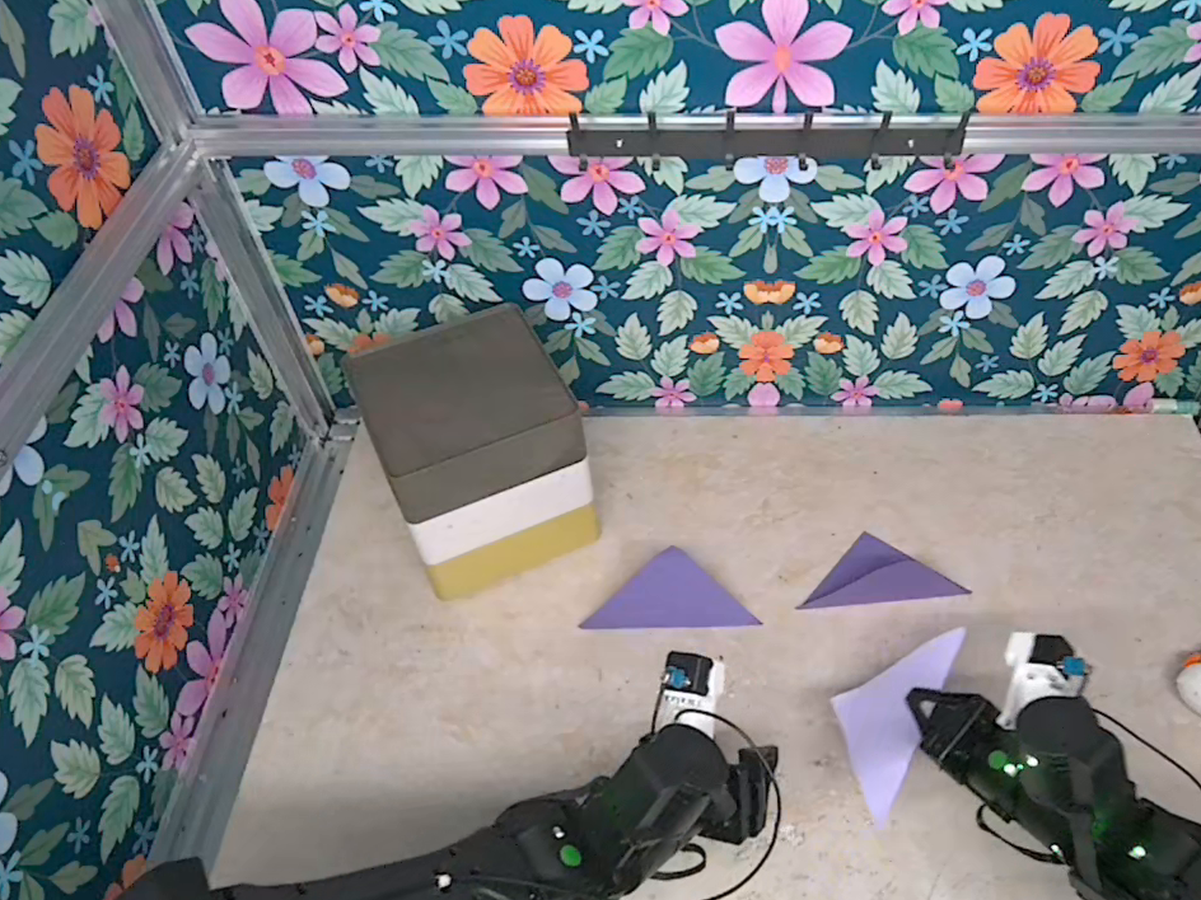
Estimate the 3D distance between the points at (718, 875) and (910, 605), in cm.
36.6
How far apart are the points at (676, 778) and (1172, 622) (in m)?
0.685
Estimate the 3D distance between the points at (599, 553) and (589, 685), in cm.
17.1
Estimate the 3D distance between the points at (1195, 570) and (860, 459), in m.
0.410
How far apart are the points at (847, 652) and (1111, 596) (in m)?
0.314
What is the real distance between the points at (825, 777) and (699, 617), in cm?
22.3
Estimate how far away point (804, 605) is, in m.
1.043
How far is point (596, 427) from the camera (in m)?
1.242
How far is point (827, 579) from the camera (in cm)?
106.6
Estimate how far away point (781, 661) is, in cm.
99.7
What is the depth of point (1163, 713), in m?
0.958
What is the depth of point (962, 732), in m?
0.735
